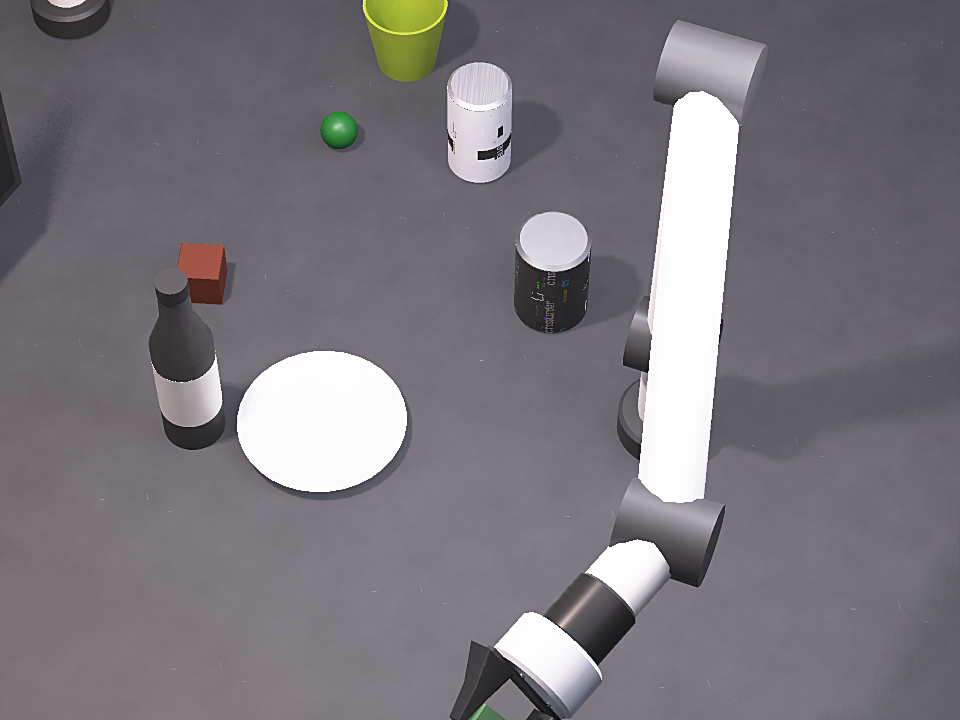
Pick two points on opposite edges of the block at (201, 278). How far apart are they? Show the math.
Physical span ~ 5.8 cm
Endpoints: (200, 302), (203, 244)
Span in pixels = sqrt((203 - 200)**2 + (302 - 244)**2) = 58 px
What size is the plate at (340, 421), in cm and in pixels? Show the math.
Physical span ~ 16.4 cm
Endpoints: (237, 421), (406, 421)
Span in pixels = 406 - 237 = 169 px
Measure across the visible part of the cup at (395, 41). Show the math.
Physical span ~ 7.1 cm
Endpoints: (372, 41), (439, 41)
Span in pixels = 439 - 372 = 67 px
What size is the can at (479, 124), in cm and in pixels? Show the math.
Physical span ~ 13.1 cm
Endpoints: (479, 62), (479, 182)
Span in pixels = 182 - 62 = 120 px
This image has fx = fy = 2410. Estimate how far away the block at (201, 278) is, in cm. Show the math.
Depth = focal length * physical span / span in pixels = 2410 * 5.8 / 58 = 241.0 cm
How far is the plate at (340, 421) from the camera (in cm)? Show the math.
Depth = focal length * physical span / span in pixels = 2410 * 16.4 / 169 = 233.9 cm
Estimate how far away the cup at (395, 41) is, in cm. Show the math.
Depth = focal length * physical span / span in pixels = 2410 * 7.1 / 67 = 255.4 cm
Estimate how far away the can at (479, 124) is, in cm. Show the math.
Depth = focal length * physical span / span in pixels = 2410 * 13.1 / 120 = 263.1 cm
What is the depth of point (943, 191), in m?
2.524
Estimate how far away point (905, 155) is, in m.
2.552
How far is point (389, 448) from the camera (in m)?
2.318
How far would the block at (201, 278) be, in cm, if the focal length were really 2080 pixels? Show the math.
Depth = focal length * physical span / span in pixels = 2080 * 5.8 / 58 = 208.0 cm
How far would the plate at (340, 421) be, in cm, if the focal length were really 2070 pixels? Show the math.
Depth = focal length * physical span / span in pixels = 2070 * 16.4 / 169 = 200.9 cm
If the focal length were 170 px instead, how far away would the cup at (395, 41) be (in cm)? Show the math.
Depth = focal length * physical span / span in pixels = 170 * 7.1 / 67 = 18.0 cm
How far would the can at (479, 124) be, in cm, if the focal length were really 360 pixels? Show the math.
Depth = focal length * physical span / span in pixels = 360 * 13.1 / 120 = 39.3 cm
